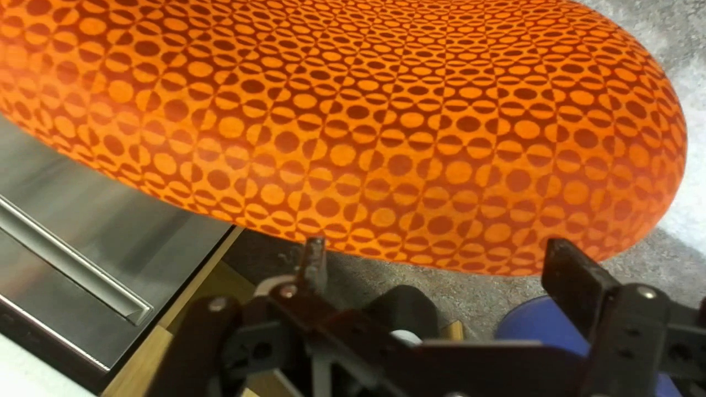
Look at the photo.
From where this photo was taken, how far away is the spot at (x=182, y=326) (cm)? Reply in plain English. The spot at (x=182, y=326) sits 9.8 centimetres from the camera.
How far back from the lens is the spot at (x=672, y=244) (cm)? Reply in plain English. In camera coordinates, the spot at (x=672, y=244) has a depth of 122.9 centimetres.
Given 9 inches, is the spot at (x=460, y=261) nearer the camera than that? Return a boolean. True
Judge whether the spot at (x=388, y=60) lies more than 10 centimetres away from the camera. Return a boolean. True
